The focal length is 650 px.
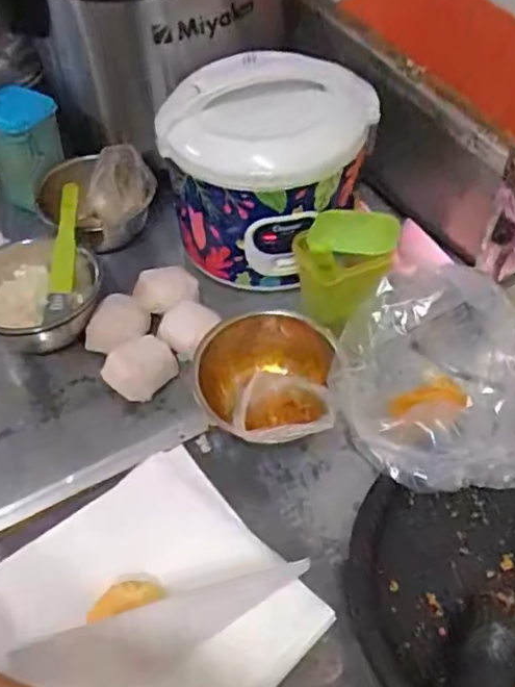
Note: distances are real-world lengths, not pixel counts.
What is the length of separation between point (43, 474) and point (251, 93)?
492 mm

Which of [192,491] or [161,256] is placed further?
[161,256]

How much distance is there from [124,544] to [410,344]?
394 millimetres

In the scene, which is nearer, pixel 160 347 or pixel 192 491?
pixel 192 491

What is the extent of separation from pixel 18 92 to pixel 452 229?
0.671 metres

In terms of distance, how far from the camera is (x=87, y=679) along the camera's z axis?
0.546 meters

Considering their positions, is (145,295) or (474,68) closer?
(145,295)

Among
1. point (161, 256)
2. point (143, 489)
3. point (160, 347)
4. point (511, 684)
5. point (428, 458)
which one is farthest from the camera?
point (161, 256)

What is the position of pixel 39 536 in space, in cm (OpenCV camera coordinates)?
(-22.6, 19.9, 66.2)

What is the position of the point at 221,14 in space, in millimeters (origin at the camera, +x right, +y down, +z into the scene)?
(-45, -408, 817)

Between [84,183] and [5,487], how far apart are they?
43.6cm

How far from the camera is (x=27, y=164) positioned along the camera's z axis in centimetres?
97.5

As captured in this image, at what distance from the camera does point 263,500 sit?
27.47 inches

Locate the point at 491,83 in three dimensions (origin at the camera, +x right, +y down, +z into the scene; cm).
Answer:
(43.2, -47.8, 120.6)

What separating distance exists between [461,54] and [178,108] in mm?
661

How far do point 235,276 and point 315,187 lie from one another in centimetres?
17.4

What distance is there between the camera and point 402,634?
1.954 feet

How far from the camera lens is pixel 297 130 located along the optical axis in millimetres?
729

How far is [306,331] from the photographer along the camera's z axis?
0.758 meters

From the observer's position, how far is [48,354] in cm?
82.7

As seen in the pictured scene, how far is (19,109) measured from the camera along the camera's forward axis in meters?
0.944

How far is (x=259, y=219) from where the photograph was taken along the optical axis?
0.757 m

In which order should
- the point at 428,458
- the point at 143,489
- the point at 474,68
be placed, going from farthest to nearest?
1. the point at 474,68
2. the point at 143,489
3. the point at 428,458
